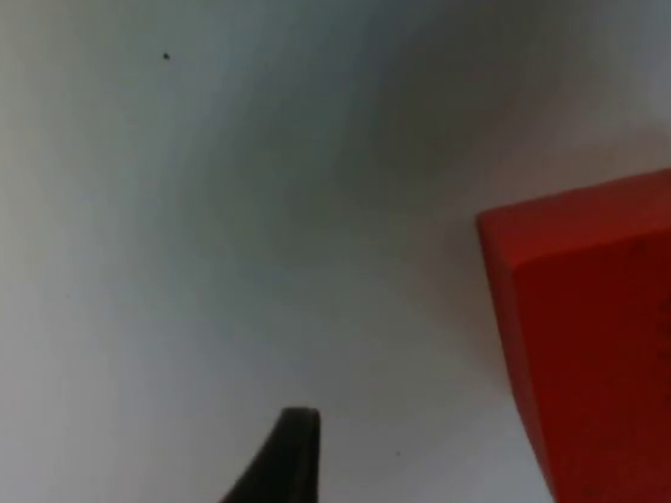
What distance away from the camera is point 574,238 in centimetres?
12.3

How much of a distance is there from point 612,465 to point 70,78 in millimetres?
138

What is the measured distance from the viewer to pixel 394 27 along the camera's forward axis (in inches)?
6.30

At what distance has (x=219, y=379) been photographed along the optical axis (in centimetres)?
17.9

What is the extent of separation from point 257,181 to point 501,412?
79mm

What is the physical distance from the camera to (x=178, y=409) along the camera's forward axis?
181 millimetres

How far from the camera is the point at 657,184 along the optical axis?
14.7cm

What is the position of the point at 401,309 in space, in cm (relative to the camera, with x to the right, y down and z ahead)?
(1.5, 1.4, 17.1)

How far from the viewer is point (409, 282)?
0.556 ft

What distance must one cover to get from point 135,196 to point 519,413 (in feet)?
0.34

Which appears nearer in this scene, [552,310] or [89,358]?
[552,310]

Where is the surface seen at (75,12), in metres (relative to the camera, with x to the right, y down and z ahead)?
(-0.058, -0.053, 0.166)

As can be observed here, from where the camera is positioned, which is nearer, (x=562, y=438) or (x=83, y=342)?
(x=562, y=438)

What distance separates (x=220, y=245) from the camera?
172 mm

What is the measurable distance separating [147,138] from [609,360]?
11.0cm

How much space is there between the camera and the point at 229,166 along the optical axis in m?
0.17

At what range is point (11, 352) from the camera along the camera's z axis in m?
0.18

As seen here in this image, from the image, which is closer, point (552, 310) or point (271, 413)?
point (552, 310)

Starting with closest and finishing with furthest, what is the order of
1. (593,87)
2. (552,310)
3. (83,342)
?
(552,310) → (593,87) → (83,342)

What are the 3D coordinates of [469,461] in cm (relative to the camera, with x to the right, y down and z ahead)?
(3.2, 5.1, 17.5)

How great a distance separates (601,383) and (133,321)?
0.11 metres

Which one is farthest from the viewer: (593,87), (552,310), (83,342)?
(83,342)
